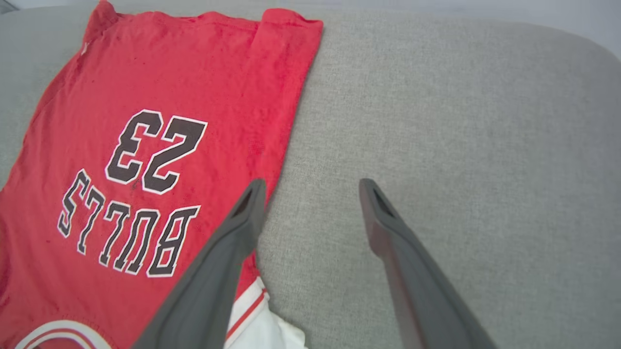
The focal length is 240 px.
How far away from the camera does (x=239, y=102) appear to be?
9.94 inches

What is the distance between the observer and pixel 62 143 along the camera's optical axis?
266mm

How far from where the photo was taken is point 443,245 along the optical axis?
0.20 m

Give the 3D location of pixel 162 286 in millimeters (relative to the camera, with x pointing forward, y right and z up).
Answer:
(210, -134, -103)

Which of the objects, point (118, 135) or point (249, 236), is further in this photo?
point (118, 135)

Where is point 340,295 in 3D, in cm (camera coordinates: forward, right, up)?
(19.4, 2.6, -10.1)

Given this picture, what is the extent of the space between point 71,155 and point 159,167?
0.12 meters

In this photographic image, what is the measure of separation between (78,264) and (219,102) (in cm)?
21.8

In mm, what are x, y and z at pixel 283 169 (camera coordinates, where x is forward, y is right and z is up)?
(225, -25, 3)

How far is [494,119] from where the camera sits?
220 millimetres

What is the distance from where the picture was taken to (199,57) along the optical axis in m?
0.28

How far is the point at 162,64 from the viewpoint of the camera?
0.28 metres

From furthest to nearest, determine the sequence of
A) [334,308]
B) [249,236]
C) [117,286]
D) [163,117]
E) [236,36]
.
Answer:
1. [236,36]
2. [163,117]
3. [117,286]
4. [334,308]
5. [249,236]

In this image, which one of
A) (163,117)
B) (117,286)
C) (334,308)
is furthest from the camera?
(163,117)

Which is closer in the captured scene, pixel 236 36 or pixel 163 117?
pixel 163 117

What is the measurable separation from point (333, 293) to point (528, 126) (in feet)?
0.78

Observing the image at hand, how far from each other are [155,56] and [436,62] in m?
0.33

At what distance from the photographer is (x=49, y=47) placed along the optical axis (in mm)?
329

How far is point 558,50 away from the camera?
9.55 inches

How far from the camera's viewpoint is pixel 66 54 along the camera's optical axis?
1.039ft

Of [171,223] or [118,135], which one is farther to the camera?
[118,135]

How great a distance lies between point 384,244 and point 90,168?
31.6 centimetres

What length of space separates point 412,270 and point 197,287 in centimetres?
5.9
